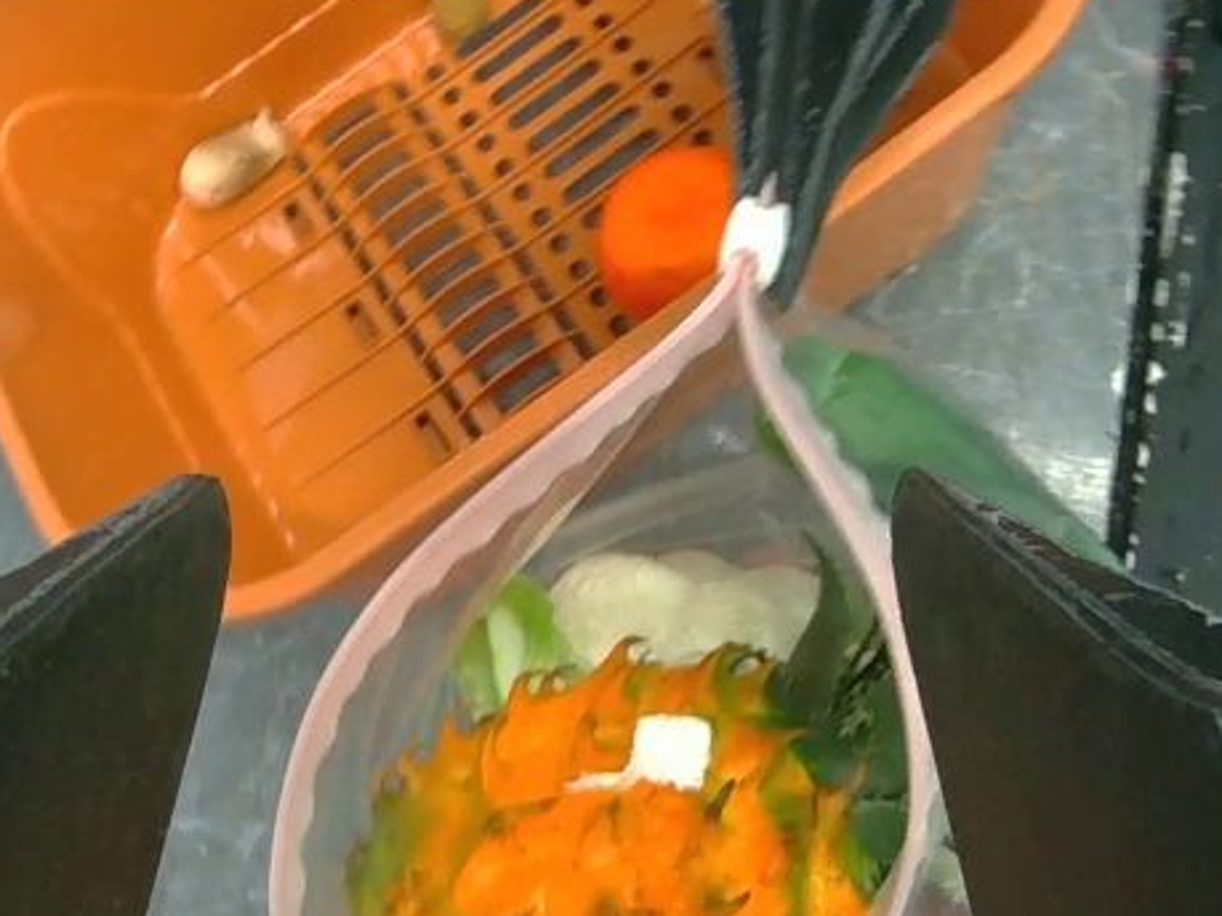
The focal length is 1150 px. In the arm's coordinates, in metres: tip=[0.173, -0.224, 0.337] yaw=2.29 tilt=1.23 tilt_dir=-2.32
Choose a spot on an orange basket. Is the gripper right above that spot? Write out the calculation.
Orange basket: at (328, 339)
Spot straight below the gripper: (789, 662)
Error right in the picture ≈ -0.192 m
Error up in the picture ≈ 0.143 m
Picture right, in the arm's axes = (cos(yaw), sin(yaw)) = (cos(2.29), sin(2.29)) = (-0.659, 0.752)
Picture up, in the arm's axes = (-sin(yaw), cos(yaw)) = (-0.752, -0.659)
Move = error right · picture right + error up · picture up = -0.192 · (-0.659, 0.752) + 0.143 · (-0.752, -0.659) = (0.019, -0.239) m
Target = tip + move = (0.173, -0.224) + (0.019, -0.239) = (0.192, -0.463) m
Length of the move = √(0.019² + (-0.239)²) = 0.240 m
Lined up (within 0.02 m)? 0.240 ≥ 0.02, so no
